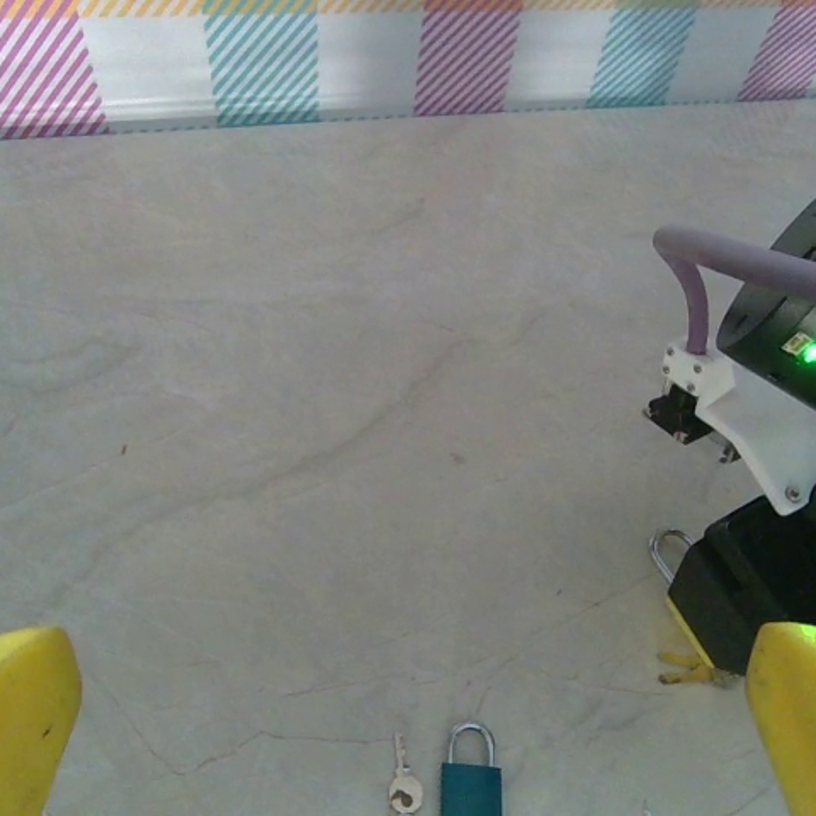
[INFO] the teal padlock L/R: right
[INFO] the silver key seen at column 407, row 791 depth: 0.270 meters
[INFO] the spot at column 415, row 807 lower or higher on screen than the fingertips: lower
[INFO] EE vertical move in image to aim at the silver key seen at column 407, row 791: down
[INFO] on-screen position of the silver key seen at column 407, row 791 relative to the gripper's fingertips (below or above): below
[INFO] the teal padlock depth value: 0.264 meters
